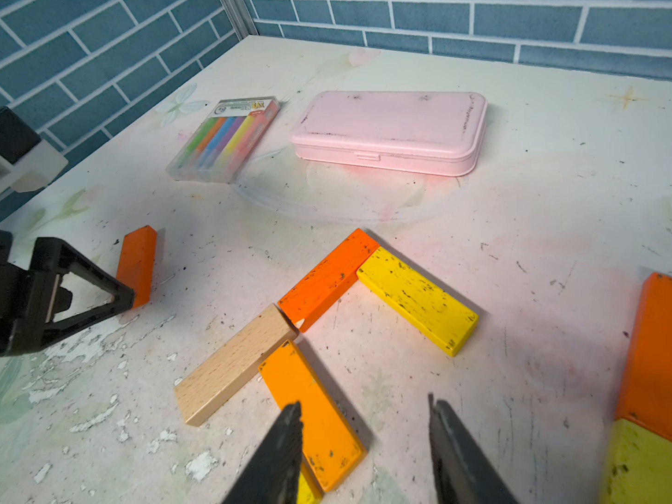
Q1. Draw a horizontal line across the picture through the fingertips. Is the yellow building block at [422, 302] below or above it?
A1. In the picture, the yellow building block at [422, 302] is above the fingertips.

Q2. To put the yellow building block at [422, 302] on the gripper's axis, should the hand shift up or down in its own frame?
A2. It's down.

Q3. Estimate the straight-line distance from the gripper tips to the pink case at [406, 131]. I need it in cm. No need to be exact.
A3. About 26 centimetres from the pink case at [406, 131].

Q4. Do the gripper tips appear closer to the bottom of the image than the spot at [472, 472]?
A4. No.

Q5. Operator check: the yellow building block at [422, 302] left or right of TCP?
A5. Right, that's it.

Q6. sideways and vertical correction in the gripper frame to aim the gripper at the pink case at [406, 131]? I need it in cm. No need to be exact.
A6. To line the gripper up with the pink case at [406, 131] in its own frame, it should move 5 centimetres to the right and 4 centimetres up.

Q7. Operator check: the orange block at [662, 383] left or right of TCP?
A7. It's right for the orange block at [662, 383].

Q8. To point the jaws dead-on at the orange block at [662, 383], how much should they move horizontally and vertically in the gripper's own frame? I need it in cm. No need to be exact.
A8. Move 16 centimetres to the right and 5 centimetres down.

